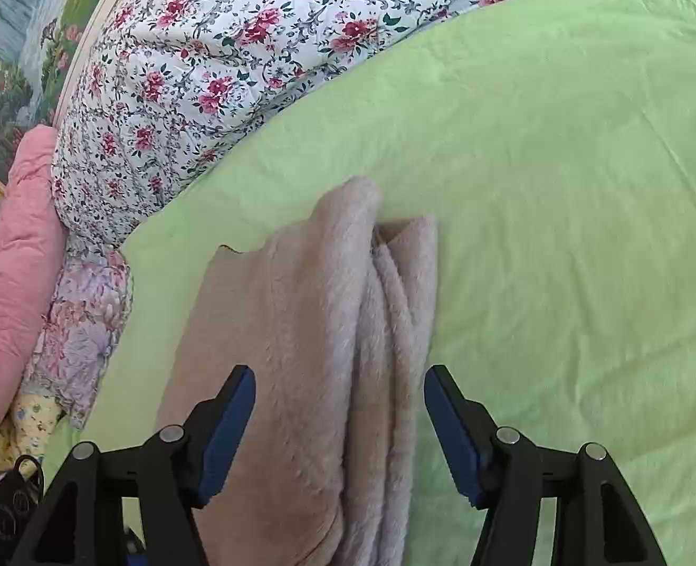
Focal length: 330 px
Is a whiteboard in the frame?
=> no
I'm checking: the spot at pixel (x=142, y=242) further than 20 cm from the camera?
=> yes
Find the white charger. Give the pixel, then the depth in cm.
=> There isn't a white charger in this view.
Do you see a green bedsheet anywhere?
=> yes
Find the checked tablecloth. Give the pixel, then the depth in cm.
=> I don't see the checked tablecloth anywhere in the frame.
